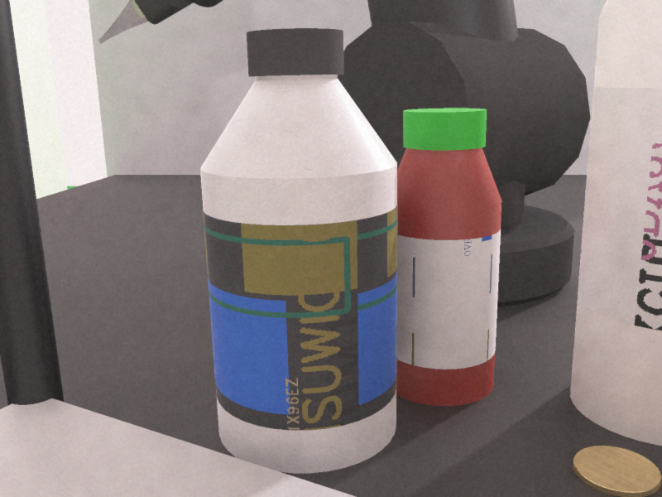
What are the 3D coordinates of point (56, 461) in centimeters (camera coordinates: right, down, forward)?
(-8.1, 6.3, 19.4)

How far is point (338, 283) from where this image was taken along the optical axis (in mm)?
191

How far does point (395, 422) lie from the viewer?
0.227 metres

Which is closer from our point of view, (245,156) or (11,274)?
(245,156)

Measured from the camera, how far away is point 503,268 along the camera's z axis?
0.339 meters

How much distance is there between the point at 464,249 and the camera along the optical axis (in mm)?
230

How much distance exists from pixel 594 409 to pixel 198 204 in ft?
1.637

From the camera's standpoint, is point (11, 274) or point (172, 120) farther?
point (172, 120)

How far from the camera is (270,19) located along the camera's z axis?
81.0 centimetres

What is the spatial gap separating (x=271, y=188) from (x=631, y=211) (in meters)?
0.114

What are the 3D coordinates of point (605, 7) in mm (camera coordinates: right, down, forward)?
(89, -78, 211)

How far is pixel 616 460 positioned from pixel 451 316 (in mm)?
69

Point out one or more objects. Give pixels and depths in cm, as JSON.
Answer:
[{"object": "coin", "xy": [616, 471], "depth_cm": 19.9}]

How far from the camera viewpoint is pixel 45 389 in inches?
9.07

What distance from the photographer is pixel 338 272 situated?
19.1 cm

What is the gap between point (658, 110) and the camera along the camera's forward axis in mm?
194

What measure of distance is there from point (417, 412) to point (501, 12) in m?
0.227

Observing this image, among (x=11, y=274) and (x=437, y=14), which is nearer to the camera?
(x=11, y=274)
